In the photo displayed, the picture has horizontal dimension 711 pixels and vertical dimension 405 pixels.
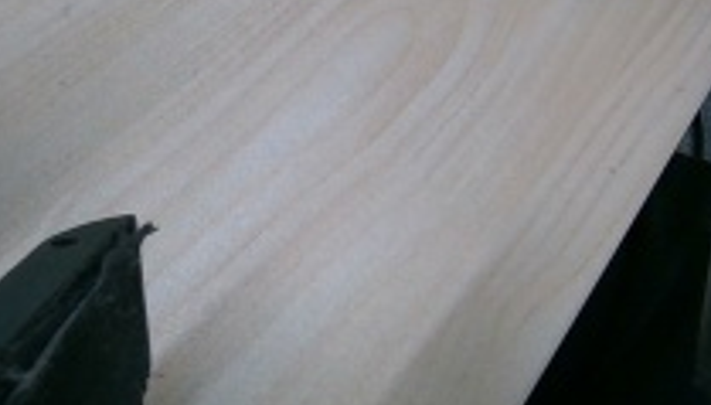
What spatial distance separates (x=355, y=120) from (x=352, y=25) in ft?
0.081

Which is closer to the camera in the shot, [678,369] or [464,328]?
[464,328]

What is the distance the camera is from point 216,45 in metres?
0.147

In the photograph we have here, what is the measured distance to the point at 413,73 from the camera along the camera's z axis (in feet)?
0.499

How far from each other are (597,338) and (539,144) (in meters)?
0.098

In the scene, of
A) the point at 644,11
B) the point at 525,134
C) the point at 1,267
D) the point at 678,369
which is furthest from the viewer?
the point at 678,369

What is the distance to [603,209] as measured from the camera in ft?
0.468

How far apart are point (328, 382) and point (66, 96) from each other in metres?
0.071

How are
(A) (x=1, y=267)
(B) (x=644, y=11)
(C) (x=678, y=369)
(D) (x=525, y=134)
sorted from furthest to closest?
(C) (x=678, y=369), (B) (x=644, y=11), (D) (x=525, y=134), (A) (x=1, y=267)

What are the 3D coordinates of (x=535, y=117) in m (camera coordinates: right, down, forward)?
(0.037, -0.018, 0.152)

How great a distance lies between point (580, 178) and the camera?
145 millimetres

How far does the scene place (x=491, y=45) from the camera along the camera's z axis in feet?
0.524

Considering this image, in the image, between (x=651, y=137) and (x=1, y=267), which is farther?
(x=651, y=137)

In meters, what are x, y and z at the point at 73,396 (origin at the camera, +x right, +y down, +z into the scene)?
(-0.028, 0.019, 0.074)

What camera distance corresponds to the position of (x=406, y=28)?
15.8 cm

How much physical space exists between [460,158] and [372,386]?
49 mm

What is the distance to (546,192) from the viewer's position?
0.142 m

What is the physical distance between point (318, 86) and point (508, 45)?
0.147 feet

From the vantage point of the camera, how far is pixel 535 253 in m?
0.135

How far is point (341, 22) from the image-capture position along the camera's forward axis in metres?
0.156

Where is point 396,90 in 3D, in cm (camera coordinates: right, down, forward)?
(0.8, -2.3, 14.9)

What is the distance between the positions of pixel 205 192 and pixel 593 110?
0.271 ft
